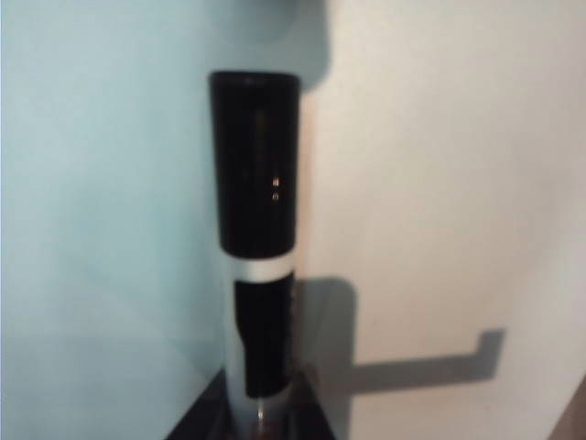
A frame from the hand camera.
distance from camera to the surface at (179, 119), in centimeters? 7.8 cm from the camera.
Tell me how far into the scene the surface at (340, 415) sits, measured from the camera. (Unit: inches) 4.5 in from the camera.
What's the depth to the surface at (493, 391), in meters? Roughly 0.119 m from the viewpoint.
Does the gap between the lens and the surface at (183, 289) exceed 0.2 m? No.
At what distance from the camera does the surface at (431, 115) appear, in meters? 0.084 m, roughly.
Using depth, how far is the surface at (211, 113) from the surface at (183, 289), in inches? The distance is about 1.7 in.
